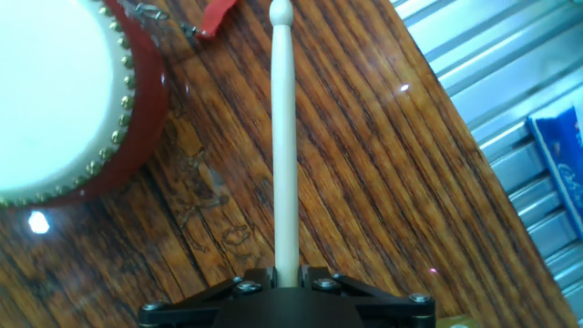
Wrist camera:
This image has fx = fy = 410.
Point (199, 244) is 0mm above the tabletop.
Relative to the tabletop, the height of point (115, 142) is 107mm.
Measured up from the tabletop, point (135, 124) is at 95mm.
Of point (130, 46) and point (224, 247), point (130, 46) is higher.
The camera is 396mm above the tabletop.
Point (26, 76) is 116mm above the tabletop.
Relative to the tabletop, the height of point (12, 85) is 116mm.
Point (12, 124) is 116mm above the tabletop.
